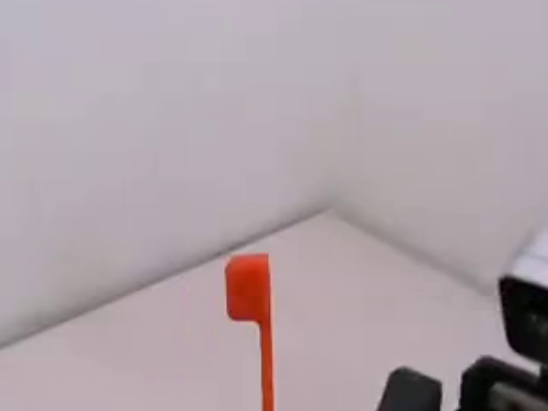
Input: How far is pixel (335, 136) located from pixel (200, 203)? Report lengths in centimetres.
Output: It comes to 29.0 centimetres.
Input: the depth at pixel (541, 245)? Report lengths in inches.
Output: That's 8.6 inches.
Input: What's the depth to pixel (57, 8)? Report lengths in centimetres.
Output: It's 55.7 centimetres away.
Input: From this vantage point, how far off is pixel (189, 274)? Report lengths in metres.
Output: 0.833 metres from the camera.
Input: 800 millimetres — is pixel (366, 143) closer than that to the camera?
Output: no
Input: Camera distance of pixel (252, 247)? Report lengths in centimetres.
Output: Depth: 93.9 centimetres.
